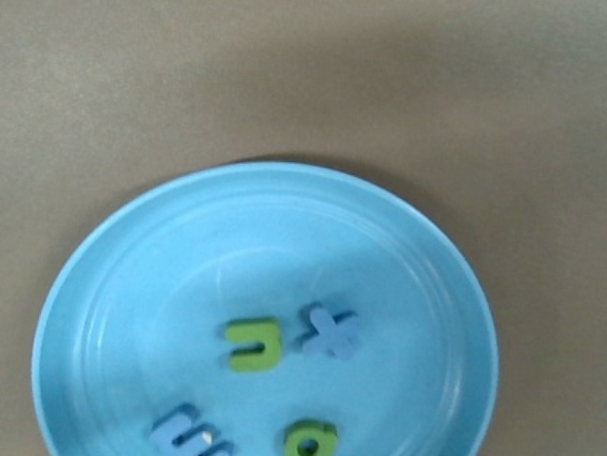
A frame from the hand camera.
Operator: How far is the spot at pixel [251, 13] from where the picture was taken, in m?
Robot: Approx. 0.233m.
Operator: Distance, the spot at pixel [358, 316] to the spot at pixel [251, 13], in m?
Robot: Approx. 0.134m.
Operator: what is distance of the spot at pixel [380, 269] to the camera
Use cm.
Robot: Approx. 25.2cm.
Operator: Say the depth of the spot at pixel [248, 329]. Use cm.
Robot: Approx. 24.9cm.
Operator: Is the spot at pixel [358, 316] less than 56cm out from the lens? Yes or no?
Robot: Yes.
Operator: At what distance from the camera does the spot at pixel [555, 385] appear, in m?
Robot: Approx. 0.278m.
